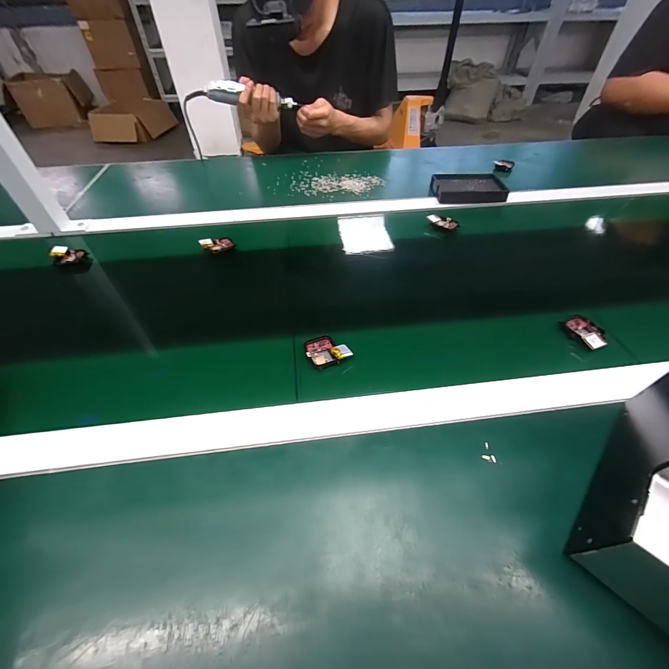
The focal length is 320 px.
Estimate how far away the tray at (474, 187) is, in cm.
68.1
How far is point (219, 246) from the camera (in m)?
0.542
